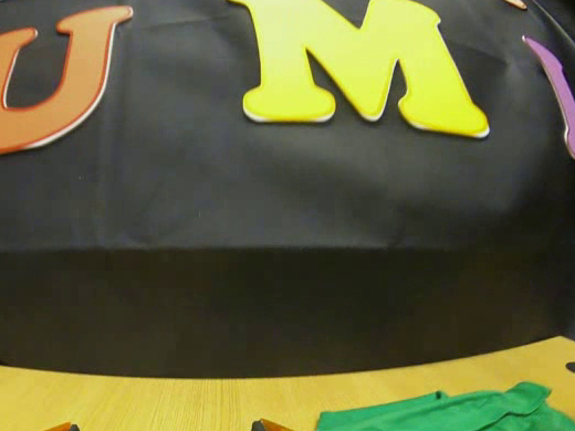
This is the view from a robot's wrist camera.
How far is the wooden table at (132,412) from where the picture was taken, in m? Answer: Around 0.255 m.
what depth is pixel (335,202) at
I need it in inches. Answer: About 15.6 in from the camera.
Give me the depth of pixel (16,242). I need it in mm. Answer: Estimated at 317 mm.
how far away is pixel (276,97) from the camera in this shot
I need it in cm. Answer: Roughly 42.0 cm from the viewpoint.
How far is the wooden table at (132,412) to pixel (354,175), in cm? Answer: It's about 37.1 cm.
